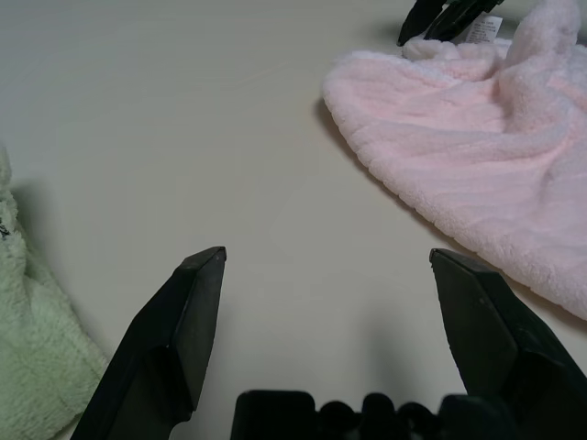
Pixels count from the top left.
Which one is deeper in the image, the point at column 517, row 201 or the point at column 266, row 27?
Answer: The point at column 266, row 27, by depth.
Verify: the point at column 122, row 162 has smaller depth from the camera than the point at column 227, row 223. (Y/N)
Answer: N
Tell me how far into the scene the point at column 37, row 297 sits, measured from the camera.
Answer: Depth: 0.149 meters.
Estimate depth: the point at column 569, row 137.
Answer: I'd say 0.245 meters.
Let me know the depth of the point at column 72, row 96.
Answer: That's 0.325 meters.
